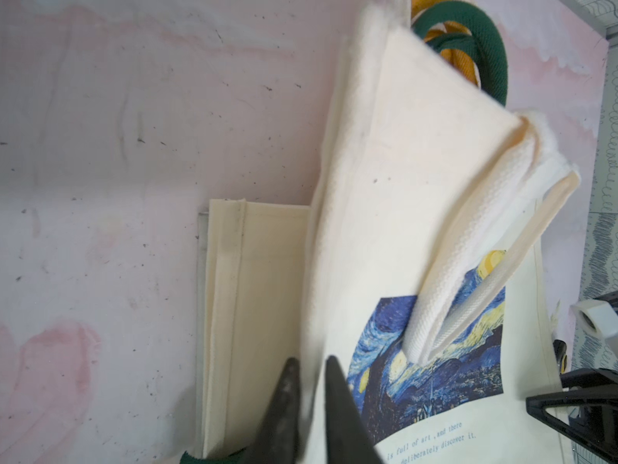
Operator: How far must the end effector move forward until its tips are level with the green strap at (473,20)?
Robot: The green strap at (473,20): 17.2 cm.
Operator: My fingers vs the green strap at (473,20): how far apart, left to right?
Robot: For the green strap at (473,20): 11.9 cm to the right.
